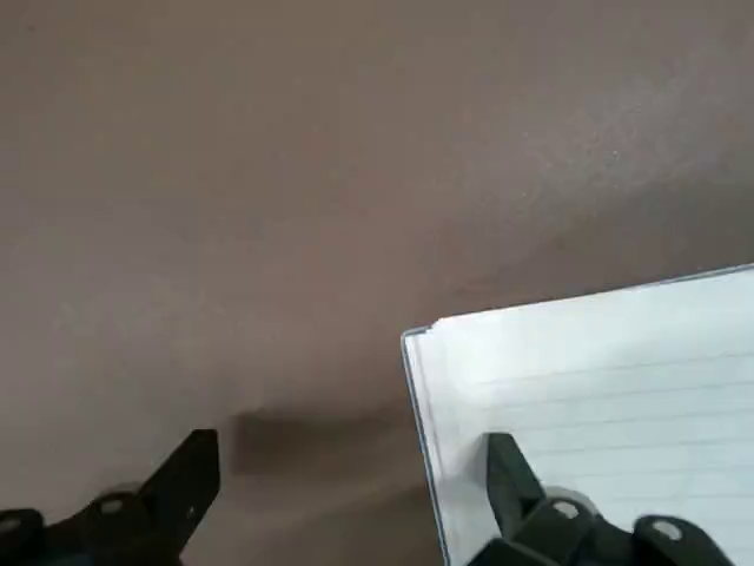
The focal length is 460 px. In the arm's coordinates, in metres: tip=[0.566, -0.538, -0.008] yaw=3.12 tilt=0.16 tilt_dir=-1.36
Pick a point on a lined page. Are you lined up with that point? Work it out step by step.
Lined page: at (590, 402)
Going straight down, the gripper lands at: (354, 437)
Offset right in the image ≈ 0.074 m
Offset up in the image ≈ 0.016 m
Image right, in the arm's axes = (cos(yaw), sin(yaw)) = (cos(3.12), sin(3.12)) = (-1.000, 0.022)
Image up, in the arm's axes = (-sin(yaw), cos(yaw)) = (-0.022, -1.000)
Move = offset right * image right + offset up * image up = 0.074 * (-1.000, 0.022) + 0.016 * (-0.022, -1.000) = (-0.074, -0.014) m
New position = tip + move = (0.566, -0.538) + (-0.074, -0.014) = (0.492, -0.552) m
Distance to move = sqrt((-0.074)^2 + (-0.014)^2) = 0.075 m
Lined up (within 0.02 m)? 0.075 >= 0.02, so no
